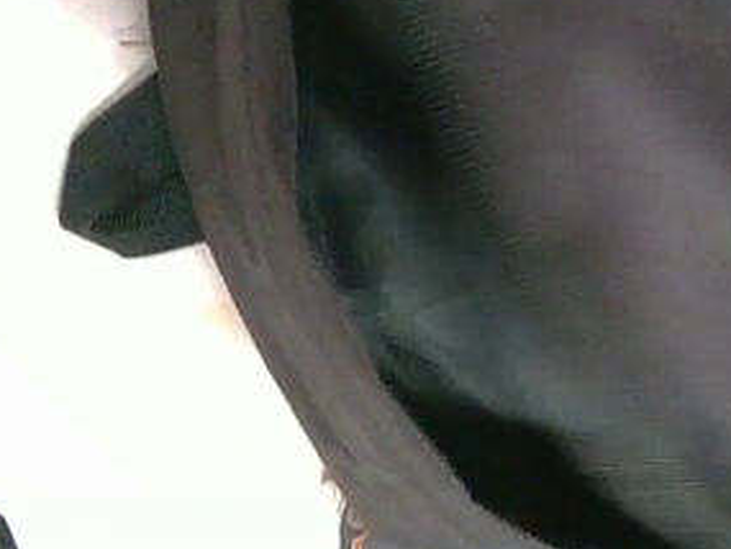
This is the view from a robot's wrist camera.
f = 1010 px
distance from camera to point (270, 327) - 9 inches
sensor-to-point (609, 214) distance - 9 inches
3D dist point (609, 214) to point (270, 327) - 3 inches
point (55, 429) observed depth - 11 inches
